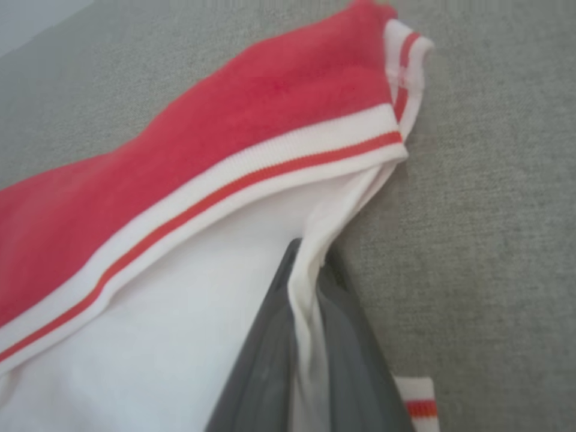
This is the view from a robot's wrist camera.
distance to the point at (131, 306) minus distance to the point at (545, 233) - 38 mm
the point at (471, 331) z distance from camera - 70 mm
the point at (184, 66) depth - 151 mm
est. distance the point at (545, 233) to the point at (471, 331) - 33 mm
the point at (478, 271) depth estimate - 74 mm
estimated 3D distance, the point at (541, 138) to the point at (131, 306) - 142 mm
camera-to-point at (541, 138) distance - 77 mm
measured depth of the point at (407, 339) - 75 mm
